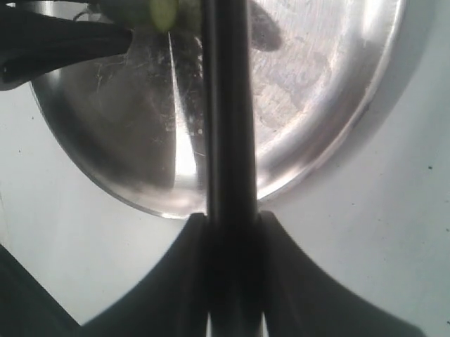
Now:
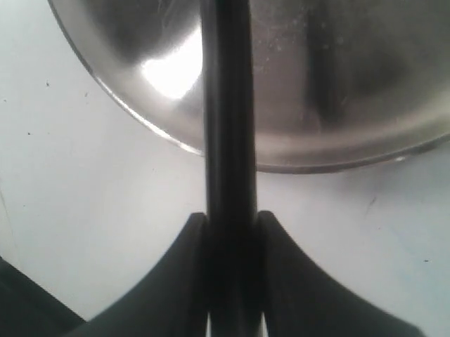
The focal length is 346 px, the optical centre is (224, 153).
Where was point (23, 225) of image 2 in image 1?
[14, 221]
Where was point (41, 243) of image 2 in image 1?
[25, 236]
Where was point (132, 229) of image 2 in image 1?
[84, 234]
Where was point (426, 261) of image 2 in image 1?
hidden
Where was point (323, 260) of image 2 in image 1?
hidden
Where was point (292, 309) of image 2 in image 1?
on the gripper
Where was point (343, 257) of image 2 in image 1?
hidden
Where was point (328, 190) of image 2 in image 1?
hidden
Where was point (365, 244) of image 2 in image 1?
hidden
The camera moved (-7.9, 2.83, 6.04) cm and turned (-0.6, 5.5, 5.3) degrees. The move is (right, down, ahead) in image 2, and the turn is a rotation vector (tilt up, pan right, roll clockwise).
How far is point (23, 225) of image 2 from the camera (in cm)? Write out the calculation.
In image 1: (14, 221)
Lens distortion: small
Corrected for the turn = (14, 221) rotated by (0.6, -5.5, -5.3) degrees = (-26, 243)
Shift in x = -26 - 23 = -49 px
Pixels from centre = -26 - 224 = -250 px
Depth = (focal length * move right - pixels from centre * move ahead) / shift = (346 * (-7.9) - (-250) * 6.04) / (-49) = (-2733.4 - (-1510)) / (-49) = -1223.4 / (-49) = 25.0 cm
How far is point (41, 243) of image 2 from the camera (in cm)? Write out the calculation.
In image 1: (25, 236)
Lens distortion: small
Corrected for the turn = (25, 236) rotated by (0.6, -5.5, -5.3) degrees = (-12, 258)
Shift in x = -12 - 41 = -53 px
Pixels from centre = -12 - 224 = -236 px
Depth = (focal length * move right - pixels from centre * move ahead) / shift = (346 * (-7.9) - (-236) * 6.04) / (-53) = (-2733.4 - (-1425.44)) / (-53) = -1307.96 / (-53) = 24.7 cm
